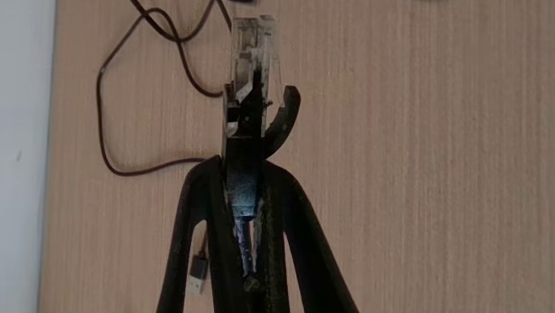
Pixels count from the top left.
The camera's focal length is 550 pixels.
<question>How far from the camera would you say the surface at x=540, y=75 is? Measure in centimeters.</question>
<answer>36.5</answer>
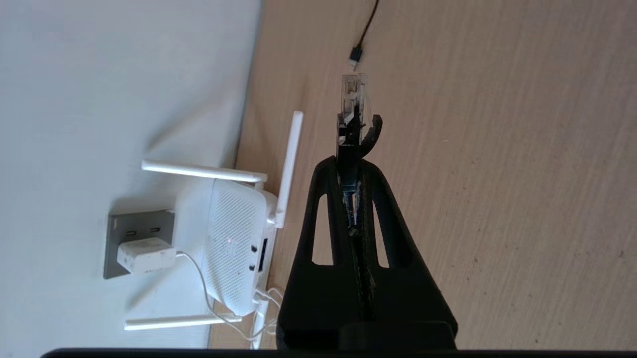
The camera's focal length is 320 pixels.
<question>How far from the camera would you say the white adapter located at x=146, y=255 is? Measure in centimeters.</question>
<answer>41.8</answer>
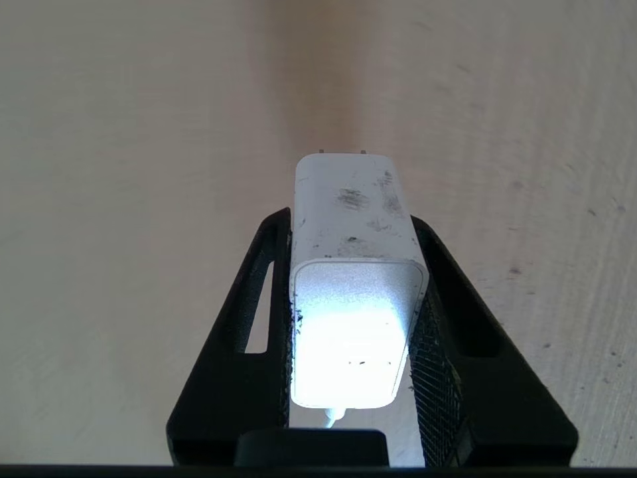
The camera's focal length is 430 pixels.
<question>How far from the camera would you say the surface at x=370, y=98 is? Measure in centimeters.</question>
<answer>18.7</answer>
